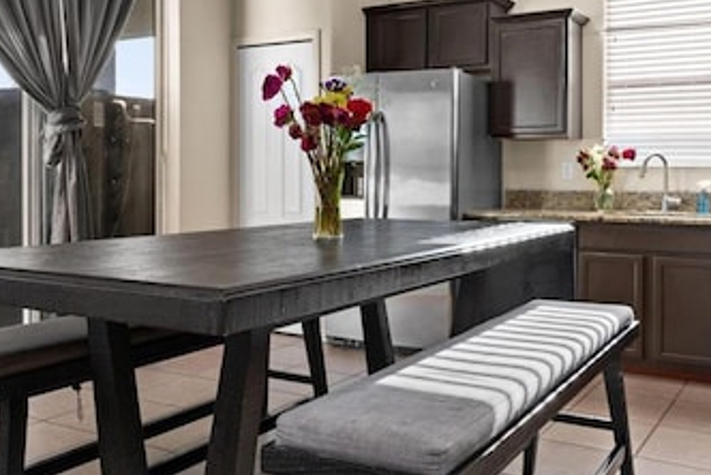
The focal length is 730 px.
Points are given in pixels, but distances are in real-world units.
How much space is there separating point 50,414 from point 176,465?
1.40m

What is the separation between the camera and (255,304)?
57.1 inches

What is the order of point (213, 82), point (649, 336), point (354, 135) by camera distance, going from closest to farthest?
point (354, 135)
point (649, 336)
point (213, 82)

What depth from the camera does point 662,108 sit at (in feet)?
14.3

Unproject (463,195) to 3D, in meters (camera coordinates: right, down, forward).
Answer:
(0.67, -0.26, 4.38)

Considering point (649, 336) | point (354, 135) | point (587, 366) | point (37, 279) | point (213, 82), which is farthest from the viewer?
point (213, 82)

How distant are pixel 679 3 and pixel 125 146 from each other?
11.9 feet

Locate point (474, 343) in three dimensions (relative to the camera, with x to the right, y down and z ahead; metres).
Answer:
(0.34, 0.29, 2.02)

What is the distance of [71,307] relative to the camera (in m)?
1.59

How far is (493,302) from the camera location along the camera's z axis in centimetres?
323

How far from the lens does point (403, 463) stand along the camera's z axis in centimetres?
138

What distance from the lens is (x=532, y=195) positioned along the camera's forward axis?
4812 mm

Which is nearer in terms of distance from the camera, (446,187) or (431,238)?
(431,238)

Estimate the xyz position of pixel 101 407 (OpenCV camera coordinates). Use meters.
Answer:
(-0.59, 0.40, 1.88)

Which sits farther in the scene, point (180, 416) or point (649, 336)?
point (649, 336)

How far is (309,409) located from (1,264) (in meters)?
0.81

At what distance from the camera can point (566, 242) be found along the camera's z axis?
9.26 feet

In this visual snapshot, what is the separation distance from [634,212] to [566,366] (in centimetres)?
263

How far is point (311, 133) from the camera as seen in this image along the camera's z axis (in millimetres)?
2401

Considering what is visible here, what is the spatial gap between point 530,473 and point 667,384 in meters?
1.53

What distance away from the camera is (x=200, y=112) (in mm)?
5190

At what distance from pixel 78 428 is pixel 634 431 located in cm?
243

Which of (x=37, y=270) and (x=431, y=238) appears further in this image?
(x=431, y=238)
